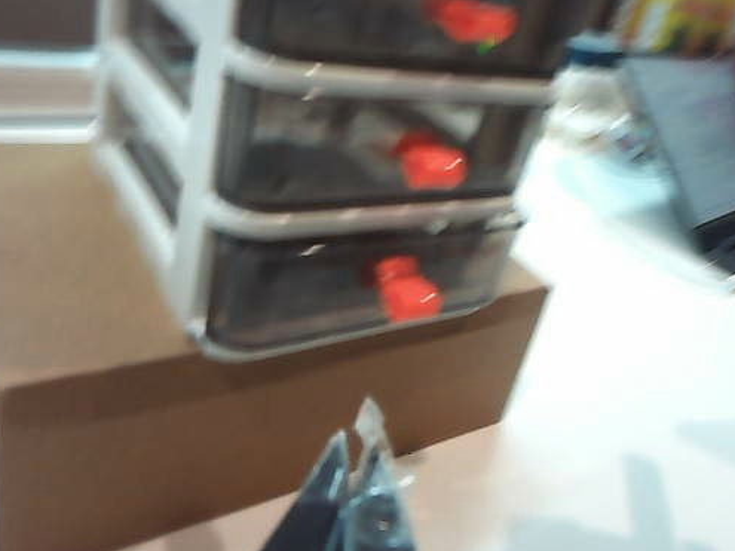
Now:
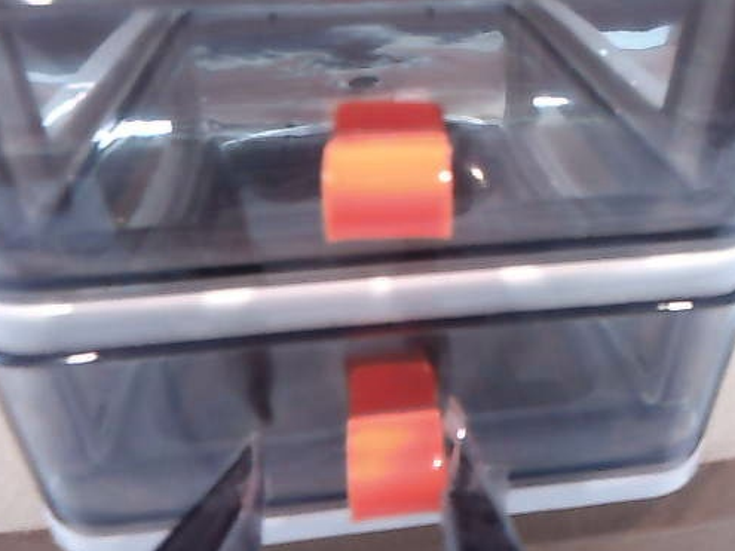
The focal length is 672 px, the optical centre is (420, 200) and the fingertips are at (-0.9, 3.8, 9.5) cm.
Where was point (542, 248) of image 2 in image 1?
[458, 197]
